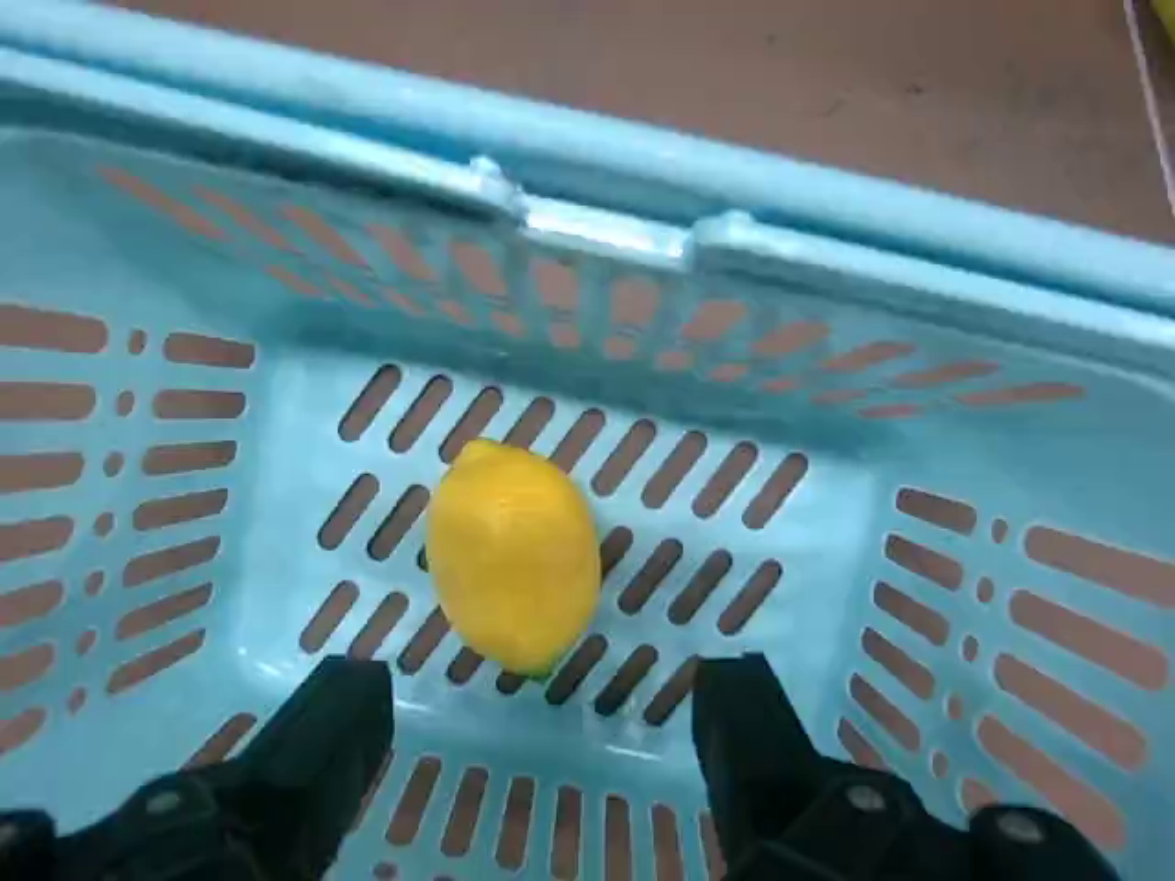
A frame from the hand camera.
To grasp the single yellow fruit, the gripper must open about 7.4 cm.
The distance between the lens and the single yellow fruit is 24.6 cm.
